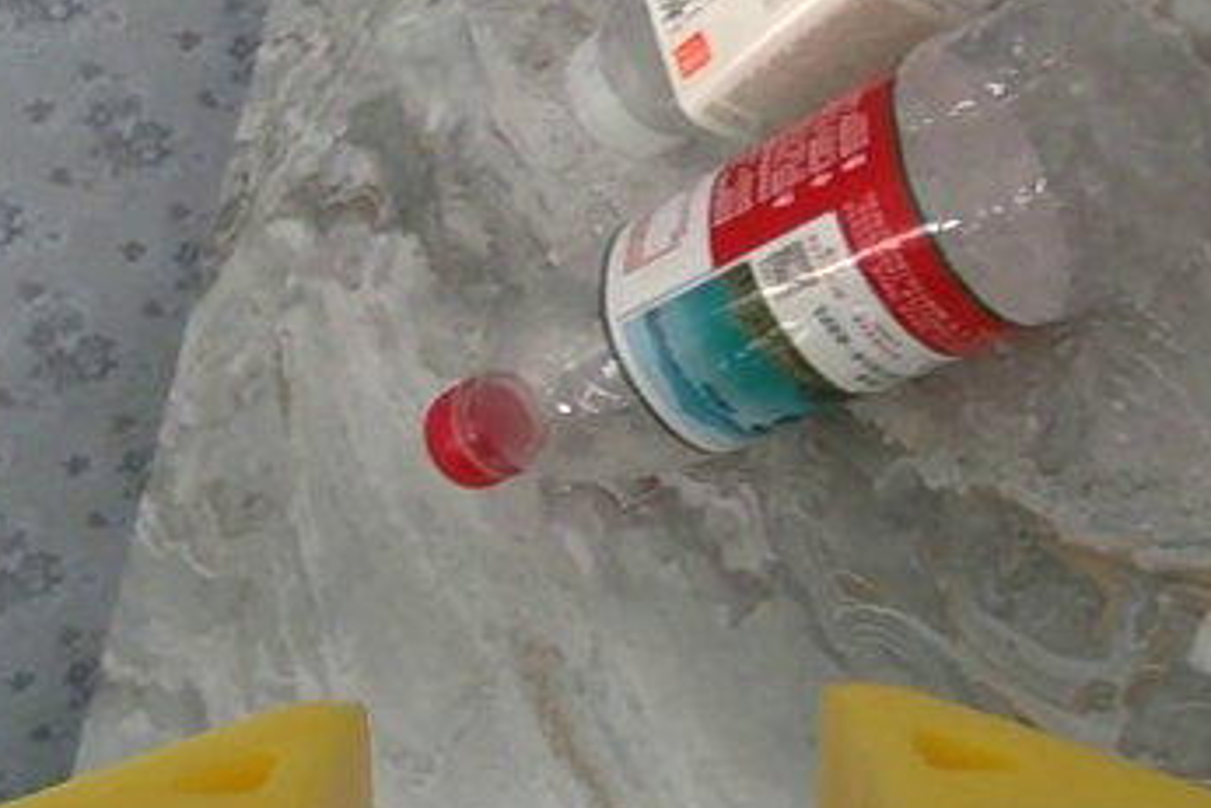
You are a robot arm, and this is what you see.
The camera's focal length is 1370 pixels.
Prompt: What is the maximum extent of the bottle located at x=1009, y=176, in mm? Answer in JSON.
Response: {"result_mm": 227}

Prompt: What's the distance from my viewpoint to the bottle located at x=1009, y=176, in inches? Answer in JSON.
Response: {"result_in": 11.1}

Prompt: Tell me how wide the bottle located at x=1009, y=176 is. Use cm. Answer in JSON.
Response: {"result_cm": 6.0}

